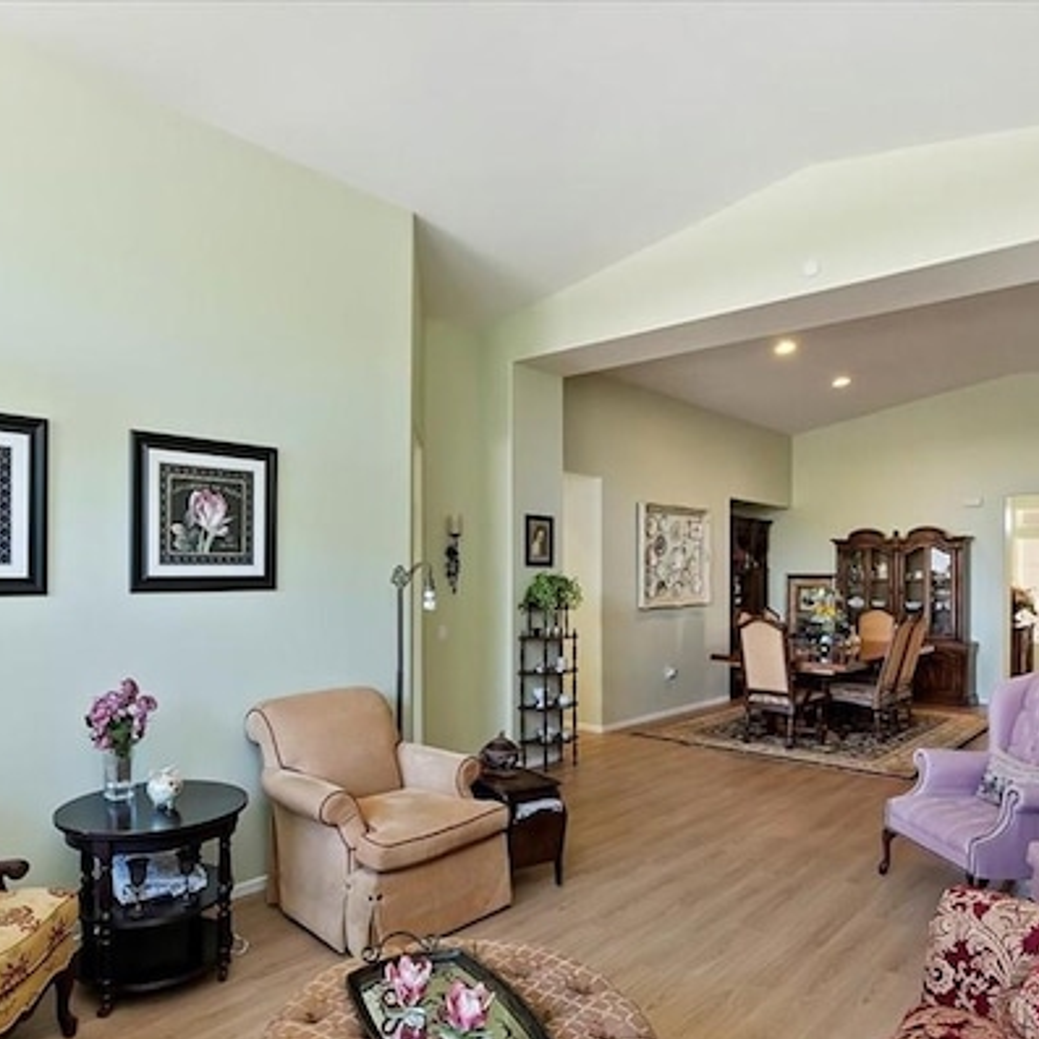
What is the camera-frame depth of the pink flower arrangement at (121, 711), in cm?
301.8
